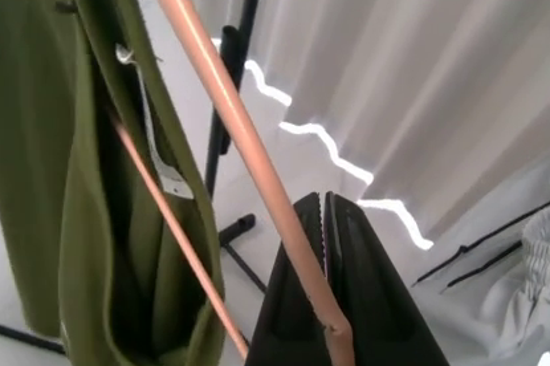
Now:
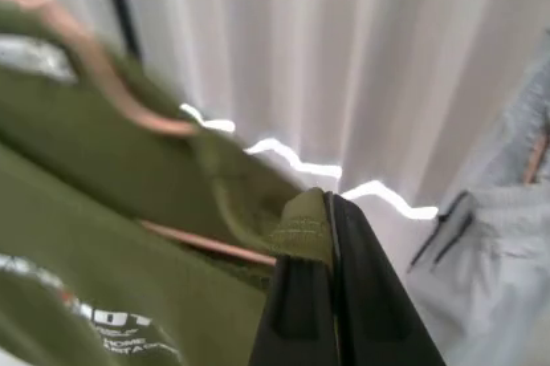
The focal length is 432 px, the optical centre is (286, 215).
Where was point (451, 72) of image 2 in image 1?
[511, 128]
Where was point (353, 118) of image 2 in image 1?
[404, 135]
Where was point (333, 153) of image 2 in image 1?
[372, 160]
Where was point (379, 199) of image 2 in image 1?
[396, 218]
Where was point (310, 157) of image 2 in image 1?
[349, 155]
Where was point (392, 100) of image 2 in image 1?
[447, 133]
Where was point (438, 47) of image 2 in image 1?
[508, 101]
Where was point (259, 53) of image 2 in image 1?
[343, 42]
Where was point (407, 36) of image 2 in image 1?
[485, 80]
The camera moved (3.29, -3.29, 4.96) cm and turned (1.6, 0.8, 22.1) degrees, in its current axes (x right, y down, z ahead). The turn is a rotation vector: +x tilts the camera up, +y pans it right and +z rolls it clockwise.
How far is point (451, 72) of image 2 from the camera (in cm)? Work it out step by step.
Same point in image 1: (511, 128)
Lens distortion: small
Without the rotation = (511, 128) rotated by (-1.6, -0.8, -22.1) degrees = (456, 65)
Shift in y = 65 - 72 = -7 px, too small to triangulate
Estimated depth ~ 101.3 cm
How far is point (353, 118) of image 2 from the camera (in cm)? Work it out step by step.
Same point in image 1: (404, 135)
Lens distortion: small
Without the rotation = (404, 135) rotated by (-1.6, -0.8, -22.1) degrees = (361, 110)
Shift in x = 361 - 353 = 8 px, too small to triangulate
Estimated depth ~ 124.4 cm
